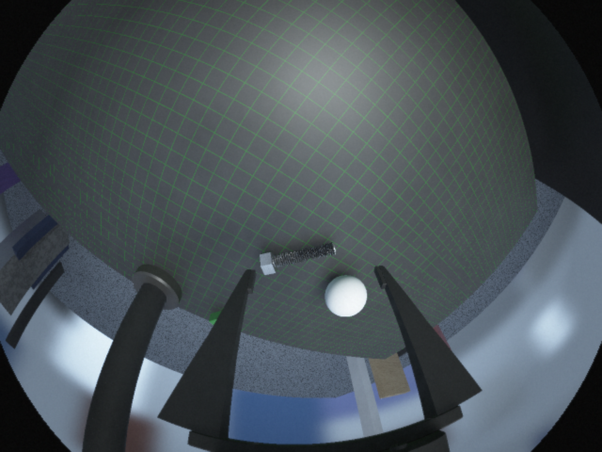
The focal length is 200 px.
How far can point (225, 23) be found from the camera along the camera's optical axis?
10.8cm

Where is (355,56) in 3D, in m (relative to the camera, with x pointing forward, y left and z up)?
(0.137, -0.051, 0.159)

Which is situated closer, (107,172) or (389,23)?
(389,23)

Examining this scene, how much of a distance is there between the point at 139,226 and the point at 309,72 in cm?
27.2

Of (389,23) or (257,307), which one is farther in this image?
(257,307)

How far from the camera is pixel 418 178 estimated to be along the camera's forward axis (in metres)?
0.206

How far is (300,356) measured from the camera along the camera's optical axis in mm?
2220

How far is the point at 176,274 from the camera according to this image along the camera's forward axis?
0.827 feet

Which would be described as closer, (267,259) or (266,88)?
(266,88)

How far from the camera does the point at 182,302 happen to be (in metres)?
0.286

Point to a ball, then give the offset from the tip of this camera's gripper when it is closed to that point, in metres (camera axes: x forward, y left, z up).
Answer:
(345, 296), offset (0.121, -0.045, -0.060)

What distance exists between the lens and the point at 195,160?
0.177 m

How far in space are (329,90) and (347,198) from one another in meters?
0.114

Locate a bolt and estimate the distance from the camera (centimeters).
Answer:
(293,257), 22.6 centimeters

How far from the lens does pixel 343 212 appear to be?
0.727 ft

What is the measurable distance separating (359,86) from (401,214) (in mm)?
157

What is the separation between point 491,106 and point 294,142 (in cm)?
28.8

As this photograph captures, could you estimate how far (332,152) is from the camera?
0.612 feet

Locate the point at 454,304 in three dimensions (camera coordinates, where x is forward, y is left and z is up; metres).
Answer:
(0.381, -0.395, -0.202)
